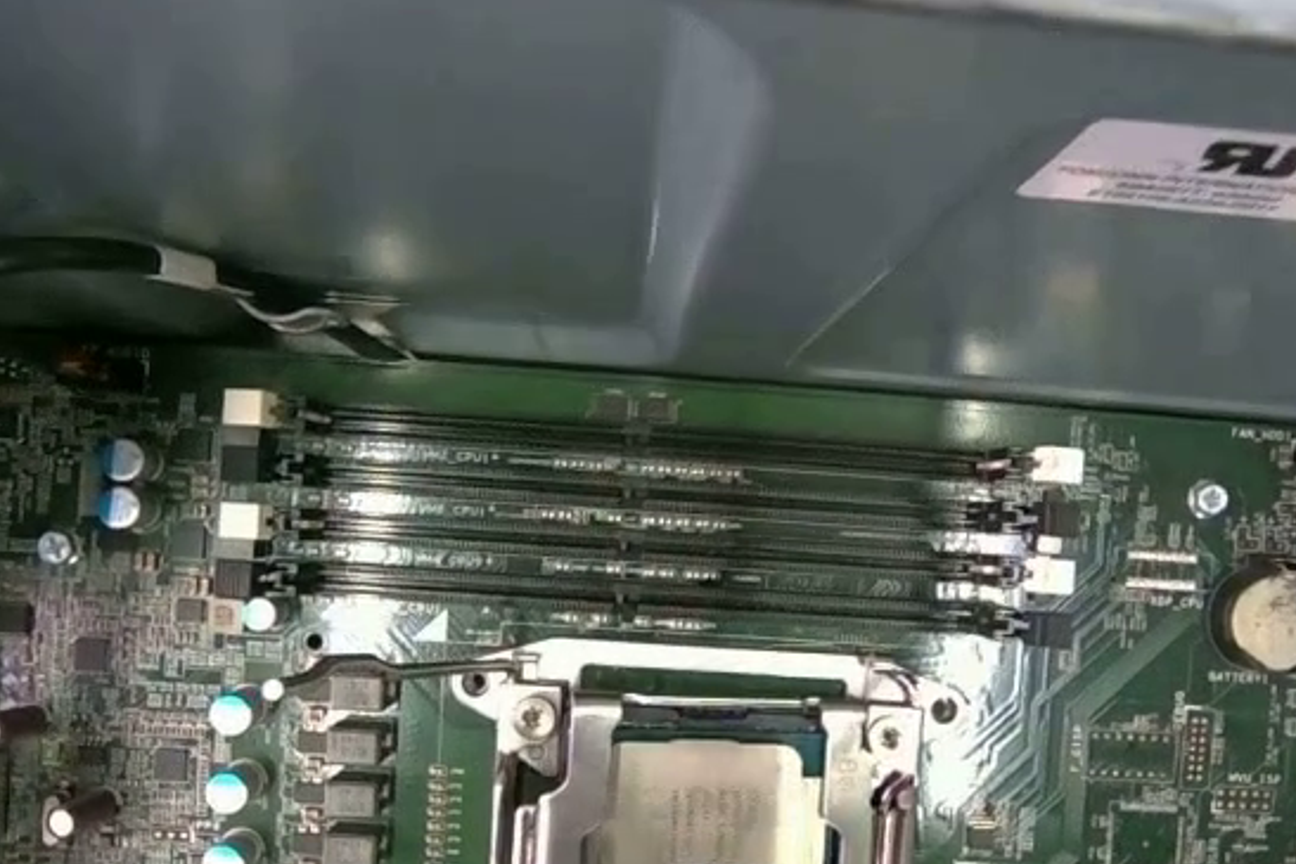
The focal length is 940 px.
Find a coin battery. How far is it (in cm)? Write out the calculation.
Location: (1271, 614)
Endpoints: (1253, 666), (1283, 561)
Size in pixels = √((1283 − 1253)² + (666 − 561)²) = 109 px
Physical size ≈ 2.2 cm
Distance = focal length × physical size / size in pixels = 940 × 2.2 / 109 = 19.0 cm
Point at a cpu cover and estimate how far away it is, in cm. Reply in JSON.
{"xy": [887, 827], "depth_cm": 18.6}
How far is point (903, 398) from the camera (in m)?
0.19
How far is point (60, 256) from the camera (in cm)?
12.5
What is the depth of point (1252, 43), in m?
0.06
